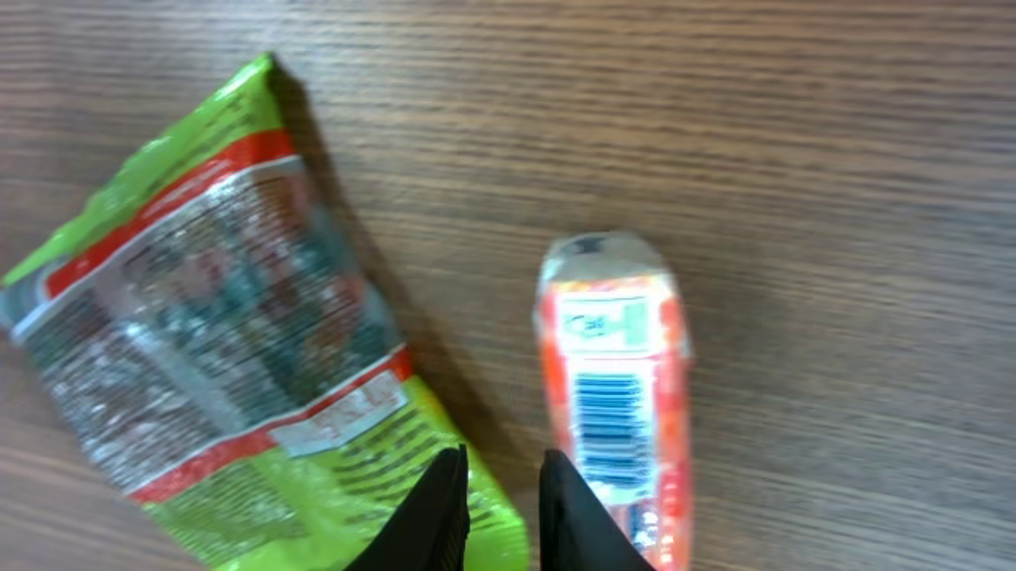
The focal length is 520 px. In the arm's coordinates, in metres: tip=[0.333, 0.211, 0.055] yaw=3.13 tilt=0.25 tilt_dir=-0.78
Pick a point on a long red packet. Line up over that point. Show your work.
Long red packet: at (611, 330)
Where the gripper would land: (542, 345)
Error right in the picture ≈ 0.018 m
Error up in the picture ≈ 0.026 m
Picture right, in the arm's axes = (cos(yaw), sin(yaw)) = (cos(3.13), sin(3.13)) = (-1.000, 0.012)
Picture up, in the arm's axes = (-sin(yaw), cos(yaw)) = (-0.012, -1.000)
Move = error right * picture right + error up * picture up = 0.018 * (-1.000, 0.012) + 0.026 * (-0.012, -1.000) = (-0.018, -0.026) m
Goal = tip + move = (0.333, 0.211) + (-0.018, -0.026) = (0.315, 0.185) m
Distance to move = sqrt((-0.018)^2 + (-0.026)^2) = 0.032 m
Already lined up (within 0.02 m)? 0.032 >= 0.02, so no
